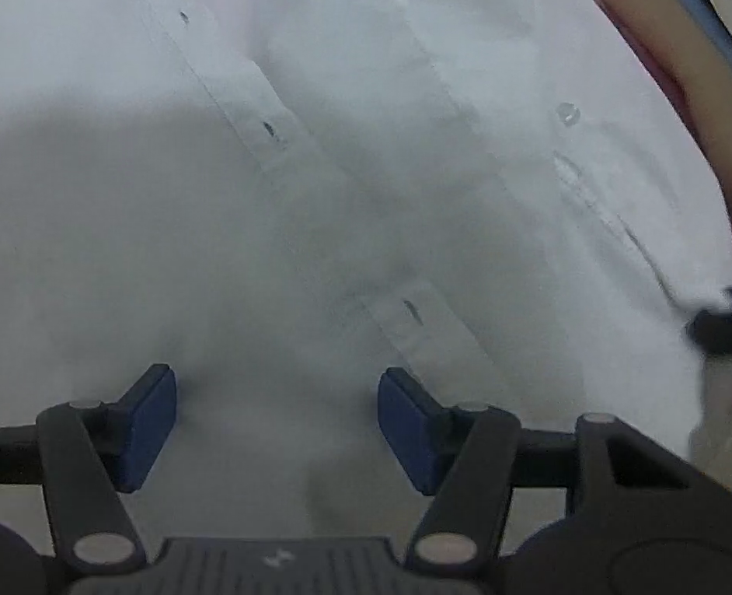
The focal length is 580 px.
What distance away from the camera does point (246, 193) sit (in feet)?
0.59

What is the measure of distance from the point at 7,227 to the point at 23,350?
4.1 cm

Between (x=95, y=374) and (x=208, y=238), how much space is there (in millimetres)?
55

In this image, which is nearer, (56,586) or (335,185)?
(56,586)

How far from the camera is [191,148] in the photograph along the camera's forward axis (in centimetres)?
18.0

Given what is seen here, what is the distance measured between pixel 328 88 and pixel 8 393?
149mm

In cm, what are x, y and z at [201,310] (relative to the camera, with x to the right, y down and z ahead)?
(-4.8, 0.4, 16.5)

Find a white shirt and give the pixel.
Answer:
(132, 86)

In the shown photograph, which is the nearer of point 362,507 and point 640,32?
point 362,507

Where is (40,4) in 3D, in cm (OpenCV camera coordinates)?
(-12.4, -11.3, 17.6)

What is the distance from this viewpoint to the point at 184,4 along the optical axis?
198mm

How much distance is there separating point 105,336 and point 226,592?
121mm

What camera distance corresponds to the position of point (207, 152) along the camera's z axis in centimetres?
18.1

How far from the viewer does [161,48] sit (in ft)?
0.62

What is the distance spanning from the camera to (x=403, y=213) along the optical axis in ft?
0.62

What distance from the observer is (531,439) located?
0.320 ft

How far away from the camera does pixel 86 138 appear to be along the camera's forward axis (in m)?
0.17

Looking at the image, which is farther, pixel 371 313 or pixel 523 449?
pixel 371 313
